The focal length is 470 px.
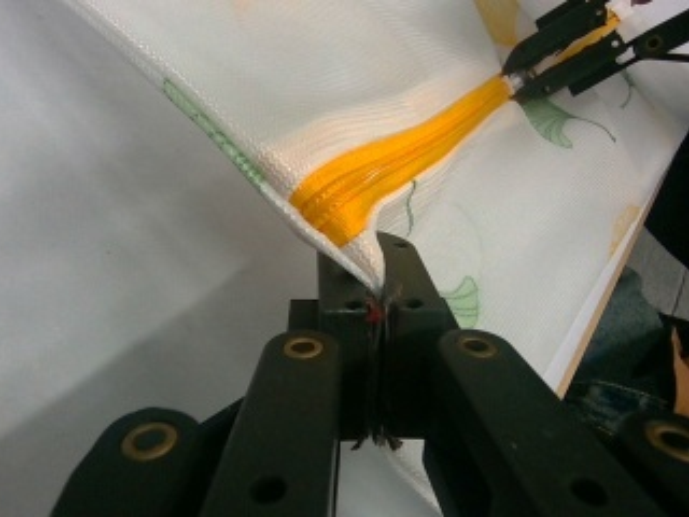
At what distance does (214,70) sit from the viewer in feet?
0.483

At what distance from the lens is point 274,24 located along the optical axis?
16.8 centimetres

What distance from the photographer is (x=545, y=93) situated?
23.7 cm

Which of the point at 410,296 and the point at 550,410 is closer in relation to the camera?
the point at 550,410

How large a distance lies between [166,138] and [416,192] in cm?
8.7

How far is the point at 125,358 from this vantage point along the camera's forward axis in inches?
4.28

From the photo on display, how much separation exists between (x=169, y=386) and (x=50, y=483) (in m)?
0.030

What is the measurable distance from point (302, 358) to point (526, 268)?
5.57 inches

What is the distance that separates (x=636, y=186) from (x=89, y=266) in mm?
270

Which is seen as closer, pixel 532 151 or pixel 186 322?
pixel 186 322

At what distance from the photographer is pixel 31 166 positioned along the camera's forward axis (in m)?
0.110

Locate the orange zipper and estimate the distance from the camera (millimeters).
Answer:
[390, 171], 163 millimeters

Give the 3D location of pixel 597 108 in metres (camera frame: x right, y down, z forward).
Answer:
(0.144, -0.085, 0.273)

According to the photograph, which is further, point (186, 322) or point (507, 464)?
point (186, 322)

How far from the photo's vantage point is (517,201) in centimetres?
20.0

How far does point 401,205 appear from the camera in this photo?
0.165 m

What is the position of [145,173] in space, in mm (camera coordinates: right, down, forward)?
(-55, -23, 126)

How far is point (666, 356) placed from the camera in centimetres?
35.8
